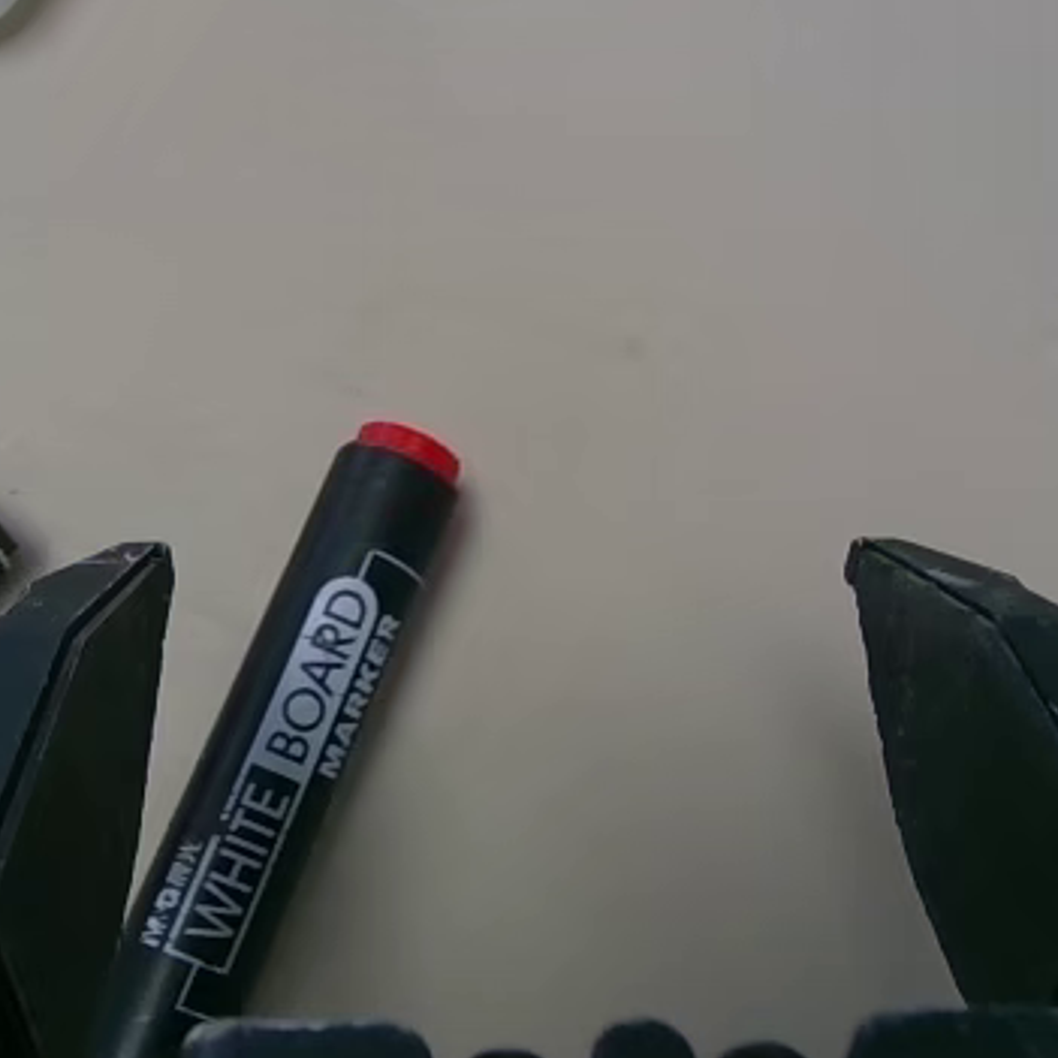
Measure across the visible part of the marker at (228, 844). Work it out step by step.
Physical size ~ 1.6 cm
Endpoints: (174, 821), (295, 874)
Size in the image = sqrt((295 - 174)**2 + (874 - 821)**2) = 132 px
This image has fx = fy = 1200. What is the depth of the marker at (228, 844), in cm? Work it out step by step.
Depth = focal length * physical size / size in the image = 1200 * 1.6 / 132 = 14.5 cm
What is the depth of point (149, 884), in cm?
14.0
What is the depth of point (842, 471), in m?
0.179
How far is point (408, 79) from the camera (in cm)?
19.2
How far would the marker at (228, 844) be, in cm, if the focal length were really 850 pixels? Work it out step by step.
Depth = focal length * physical size / size in the image = 850 * 1.6 / 132 = 10.3 cm
